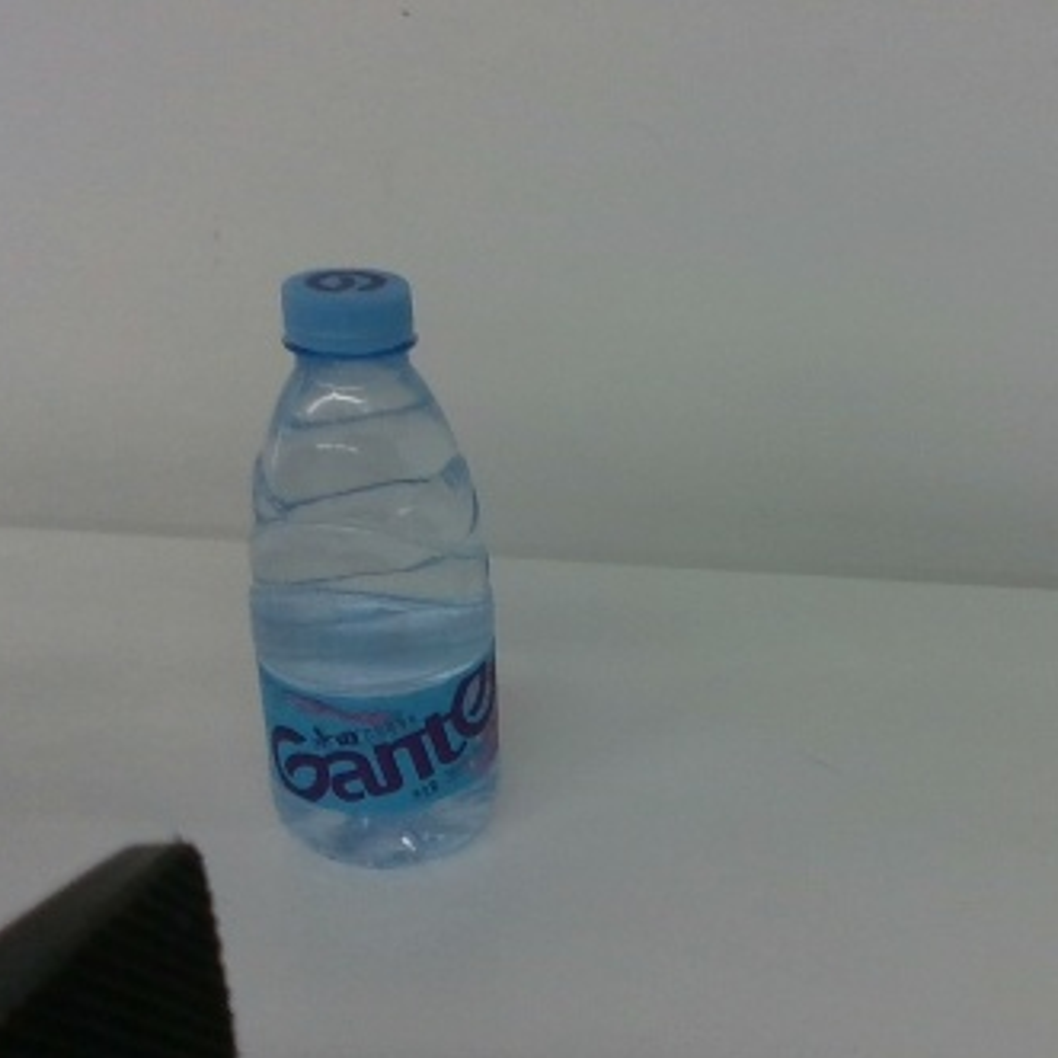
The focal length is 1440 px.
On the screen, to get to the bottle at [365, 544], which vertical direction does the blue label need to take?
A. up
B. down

A.

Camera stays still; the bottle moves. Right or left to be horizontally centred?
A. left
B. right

B.

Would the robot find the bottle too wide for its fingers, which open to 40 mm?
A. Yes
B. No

A.

